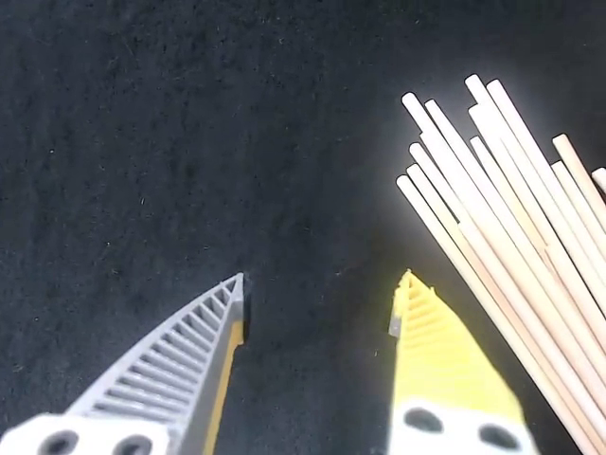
The surface at (x=177, y=157) is how far from the surface at (x=305, y=282)?
roughly 9.1cm
The surface at (x=123, y=331) is how far from the surface at (x=505, y=354)?
roughly 18.2cm
The surface at (x=423, y=280) is how far from the surface at (x=253, y=394)?
roughly 9.8cm
What depth does the camera see the surface at (x=123, y=331) at?
roughly 21.9cm
Say the depth of the surface at (x=305, y=282).
roughly 20.8cm
How far off is the surface at (x=505, y=354) from whoever took this picture?
roughly 19.2cm
What's the camera's distance to the surface at (x=423, y=280)?
roughly 20.0cm
